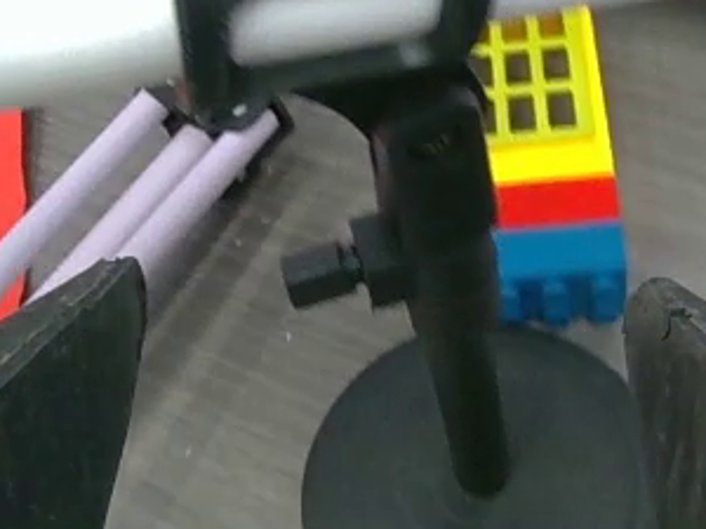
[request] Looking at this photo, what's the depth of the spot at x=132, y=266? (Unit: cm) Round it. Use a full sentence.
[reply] The distance from the camera to the spot at x=132, y=266 is 17 centimeters.
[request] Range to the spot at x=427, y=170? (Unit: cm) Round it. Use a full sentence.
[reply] Relative to the camera, the spot at x=427, y=170 sits at a depth of 19 centimeters.
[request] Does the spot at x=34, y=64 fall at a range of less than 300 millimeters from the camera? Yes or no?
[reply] Yes
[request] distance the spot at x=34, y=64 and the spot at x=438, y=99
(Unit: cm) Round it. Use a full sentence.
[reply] distance from the spot at x=34, y=64 to the spot at x=438, y=99 is roughly 7 centimeters
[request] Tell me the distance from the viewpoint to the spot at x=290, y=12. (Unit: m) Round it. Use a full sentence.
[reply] In this image, the depth of the spot at x=290, y=12 is roughly 0.13 meters.
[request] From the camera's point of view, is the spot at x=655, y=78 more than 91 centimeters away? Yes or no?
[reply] No
